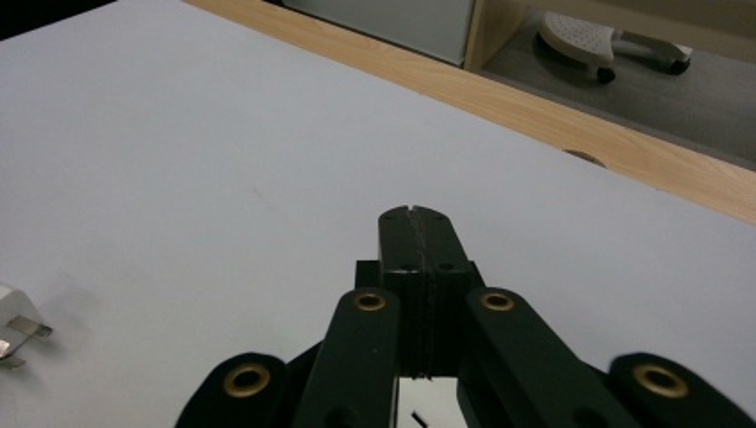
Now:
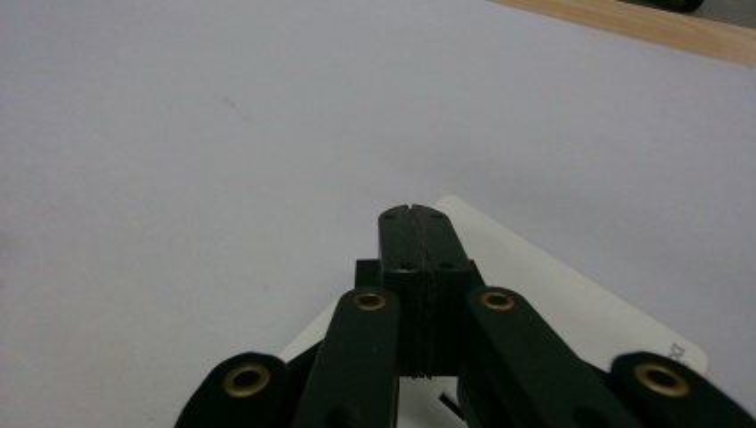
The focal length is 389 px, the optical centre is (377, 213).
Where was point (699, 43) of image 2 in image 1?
[632, 156]
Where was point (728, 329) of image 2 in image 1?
hidden
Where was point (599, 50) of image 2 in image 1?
[547, 165]
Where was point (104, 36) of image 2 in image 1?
[159, 122]
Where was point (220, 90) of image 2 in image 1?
[251, 180]
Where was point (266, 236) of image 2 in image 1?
[283, 309]
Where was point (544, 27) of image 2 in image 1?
[508, 139]
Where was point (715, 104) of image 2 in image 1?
[625, 220]
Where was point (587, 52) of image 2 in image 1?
[537, 166]
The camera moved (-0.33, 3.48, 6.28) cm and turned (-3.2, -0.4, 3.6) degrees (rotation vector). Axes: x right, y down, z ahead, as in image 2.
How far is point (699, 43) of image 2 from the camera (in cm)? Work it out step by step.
In image 1: (632, 156)
Lens distortion: small
Without the rotation = (632, 156) rotated by (3.2, 0.4, -3.6) degrees = (634, 117)
Shift in y = 117 - 43 = 74 px
Pixels from centre = 117 - 213 = -96 px
Depth = (focal length · move down - pixels from centre · move ahead) / shift = (389 · 3.48 - (-96) · 6.28) / 74 = (1353.72 - (-602.88)) / 74 = 1956.6 / 74 = 26.4 cm
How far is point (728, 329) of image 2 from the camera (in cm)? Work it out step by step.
In image 1: hidden, so can't triangulate
Depth by eye ≈ 12.7 cm
